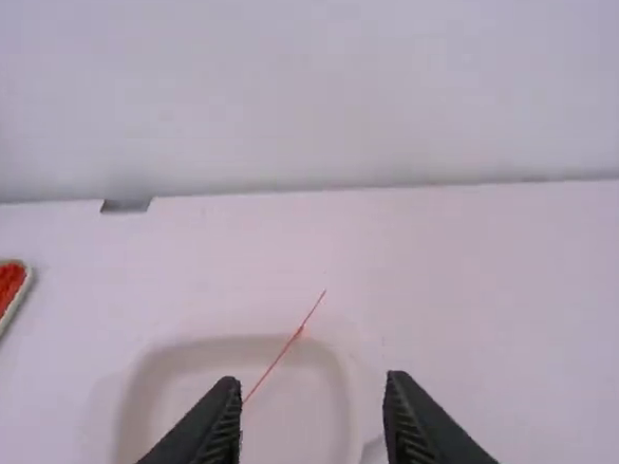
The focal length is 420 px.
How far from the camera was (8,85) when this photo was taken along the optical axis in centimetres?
49.3

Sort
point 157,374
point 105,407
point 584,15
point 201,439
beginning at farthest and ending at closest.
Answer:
1. point 584,15
2. point 157,374
3. point 105,407
4. point 201,439

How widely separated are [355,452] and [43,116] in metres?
0.527

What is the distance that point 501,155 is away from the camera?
579 millimetres

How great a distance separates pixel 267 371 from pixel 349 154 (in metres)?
0.315

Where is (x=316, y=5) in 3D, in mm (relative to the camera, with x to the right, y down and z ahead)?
(7, -243, 450)

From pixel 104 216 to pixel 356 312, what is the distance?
36.3cm

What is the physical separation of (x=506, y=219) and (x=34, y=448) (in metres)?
0.559

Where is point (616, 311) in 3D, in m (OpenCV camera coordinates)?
(0.323, 0.083, 0.427)

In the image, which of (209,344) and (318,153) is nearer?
(209,344)

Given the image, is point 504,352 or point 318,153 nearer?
point 504,352

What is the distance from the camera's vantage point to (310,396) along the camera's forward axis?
1.194 ft

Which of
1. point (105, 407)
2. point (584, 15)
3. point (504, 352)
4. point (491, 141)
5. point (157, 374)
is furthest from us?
point (491, 141)

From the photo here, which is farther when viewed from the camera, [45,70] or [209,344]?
[45,70]

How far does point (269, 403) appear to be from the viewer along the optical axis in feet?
1.186

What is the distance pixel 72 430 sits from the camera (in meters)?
0.350

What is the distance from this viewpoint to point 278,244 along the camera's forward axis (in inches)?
20.07

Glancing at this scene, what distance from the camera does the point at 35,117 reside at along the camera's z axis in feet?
1.710

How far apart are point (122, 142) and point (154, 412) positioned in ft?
1.162

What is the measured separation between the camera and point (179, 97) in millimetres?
511

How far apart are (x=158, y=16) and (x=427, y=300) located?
0.420 m

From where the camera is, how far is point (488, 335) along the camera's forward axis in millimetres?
409

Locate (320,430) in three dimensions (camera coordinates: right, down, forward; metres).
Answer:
(0.009, 0.167, 0.342)
